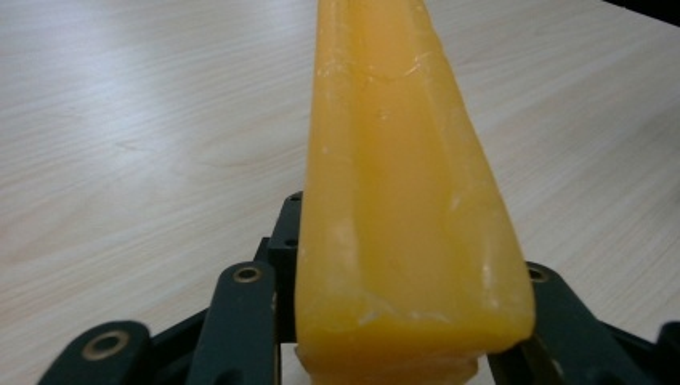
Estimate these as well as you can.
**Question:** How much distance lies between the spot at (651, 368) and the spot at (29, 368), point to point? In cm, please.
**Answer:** 17.9 centimeters

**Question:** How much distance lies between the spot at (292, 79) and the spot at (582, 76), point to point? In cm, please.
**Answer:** 24.3 centimeters

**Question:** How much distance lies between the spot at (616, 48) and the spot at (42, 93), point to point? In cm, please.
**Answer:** 47.2 centimeters

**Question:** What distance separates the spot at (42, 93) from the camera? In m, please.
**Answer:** 0.225 meters

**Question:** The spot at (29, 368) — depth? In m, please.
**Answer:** 0.123 meters

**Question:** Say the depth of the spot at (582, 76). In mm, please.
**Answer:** 291 millimeters

